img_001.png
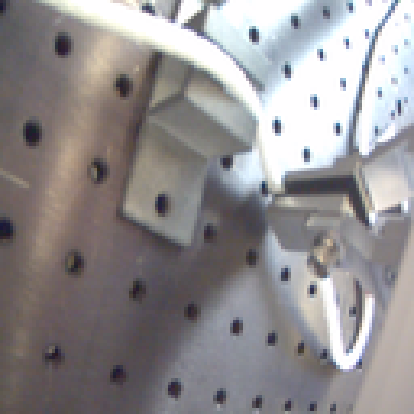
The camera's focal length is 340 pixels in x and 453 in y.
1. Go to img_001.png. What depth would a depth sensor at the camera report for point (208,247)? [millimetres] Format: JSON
{"value_mm": 137}
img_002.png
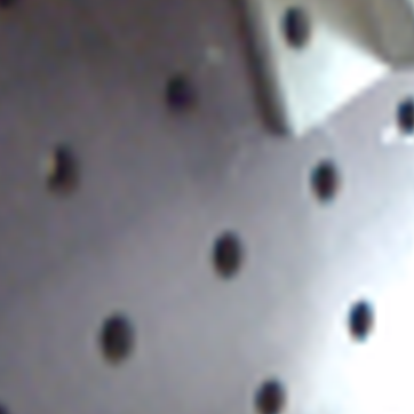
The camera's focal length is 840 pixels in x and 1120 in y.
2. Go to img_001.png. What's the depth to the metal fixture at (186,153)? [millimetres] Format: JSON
{"value_mm": 126}
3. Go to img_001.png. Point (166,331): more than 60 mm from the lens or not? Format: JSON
{"value": true}
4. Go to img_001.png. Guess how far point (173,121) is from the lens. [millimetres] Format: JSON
{"value_mm": 113}
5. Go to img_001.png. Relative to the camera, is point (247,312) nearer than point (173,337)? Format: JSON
{"value": false}
